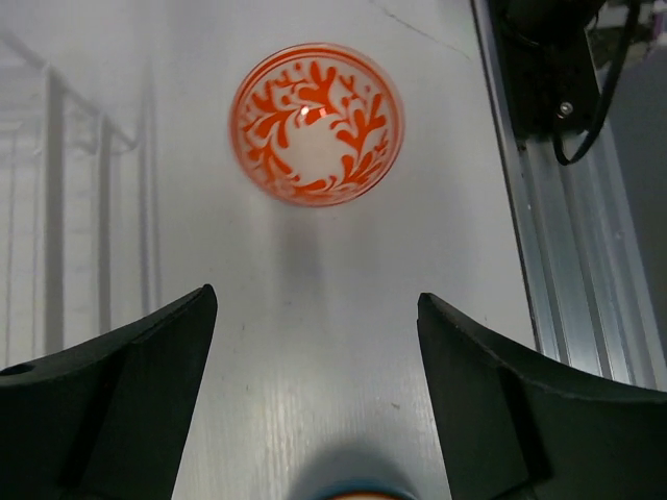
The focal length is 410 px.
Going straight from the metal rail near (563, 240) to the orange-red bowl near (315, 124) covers 21 centimeters.
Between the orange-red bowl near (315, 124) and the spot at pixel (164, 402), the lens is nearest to the spot at pixel (164, 402).
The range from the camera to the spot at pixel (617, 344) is 30 centimeters.
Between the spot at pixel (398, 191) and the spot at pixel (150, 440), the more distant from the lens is the spot at pixel (398, 191).
